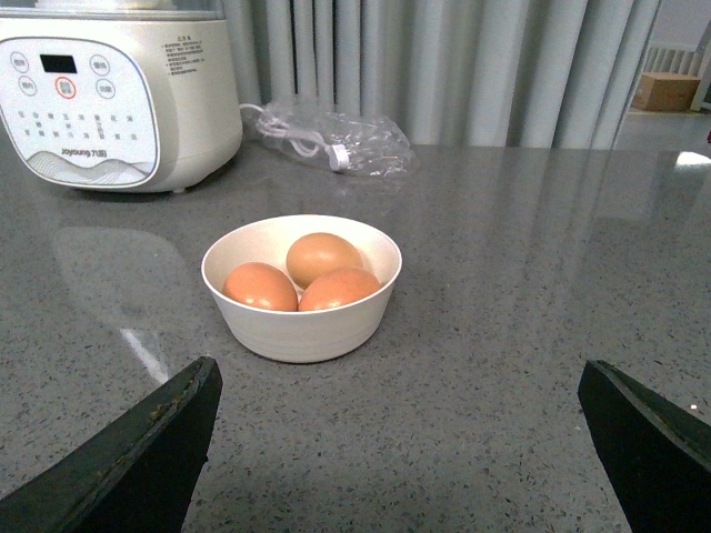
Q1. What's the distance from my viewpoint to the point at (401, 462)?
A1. roughly 19.9 centimetres

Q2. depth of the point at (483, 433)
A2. roughly 21.4 centimetres

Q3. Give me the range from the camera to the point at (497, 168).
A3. roughly 58.1 centimetres

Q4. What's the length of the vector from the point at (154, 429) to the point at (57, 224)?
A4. roughly 41.9 centimetres

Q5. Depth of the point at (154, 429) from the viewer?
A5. roughly 7.3 centimetres

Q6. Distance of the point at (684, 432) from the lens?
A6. roughly 7.4 centimetres

